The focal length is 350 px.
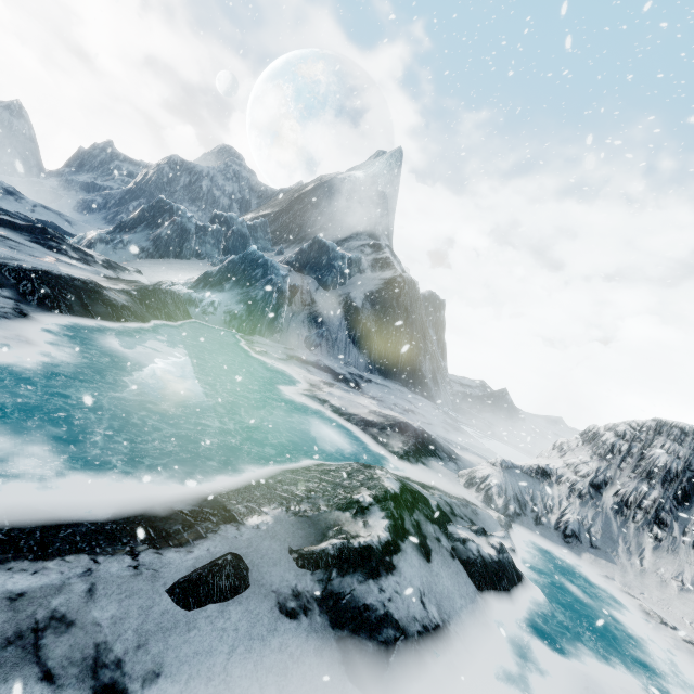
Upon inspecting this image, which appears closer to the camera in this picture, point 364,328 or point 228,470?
point 228,470

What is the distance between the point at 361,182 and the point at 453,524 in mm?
55531

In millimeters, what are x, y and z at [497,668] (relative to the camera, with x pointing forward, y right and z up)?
(4531, 1961, -4198)

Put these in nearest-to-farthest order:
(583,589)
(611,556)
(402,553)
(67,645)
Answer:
(67,645)
(402,553)
(583,589)
(611,556)

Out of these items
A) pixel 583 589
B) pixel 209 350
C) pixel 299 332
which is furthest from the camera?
pixel 299 332

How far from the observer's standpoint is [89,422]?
623 centimetres

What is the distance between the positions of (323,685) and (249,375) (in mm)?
11752

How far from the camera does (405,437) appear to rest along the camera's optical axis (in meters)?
12.4

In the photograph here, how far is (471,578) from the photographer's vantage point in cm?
577

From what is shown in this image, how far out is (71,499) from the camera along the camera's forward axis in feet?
13.8

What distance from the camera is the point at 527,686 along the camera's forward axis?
452 centimetres

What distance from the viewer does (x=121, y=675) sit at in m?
2.57

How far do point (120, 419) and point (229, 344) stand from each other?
1209 cm

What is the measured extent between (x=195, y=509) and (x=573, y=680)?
224 inches

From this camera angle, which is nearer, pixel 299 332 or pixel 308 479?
pixel 308 479

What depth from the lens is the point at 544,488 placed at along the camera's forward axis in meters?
11.2

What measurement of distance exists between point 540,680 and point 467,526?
263 centimetres

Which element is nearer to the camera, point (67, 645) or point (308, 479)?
point (67, 645)

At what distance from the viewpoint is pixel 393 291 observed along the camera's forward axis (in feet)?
113

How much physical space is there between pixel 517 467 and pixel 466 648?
8.28m

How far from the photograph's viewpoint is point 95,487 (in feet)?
15.3

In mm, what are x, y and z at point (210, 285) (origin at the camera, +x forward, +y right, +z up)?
(24656, -9670, 4353)

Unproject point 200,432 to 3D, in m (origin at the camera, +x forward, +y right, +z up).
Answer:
(7.64, -3.24, -1.87)
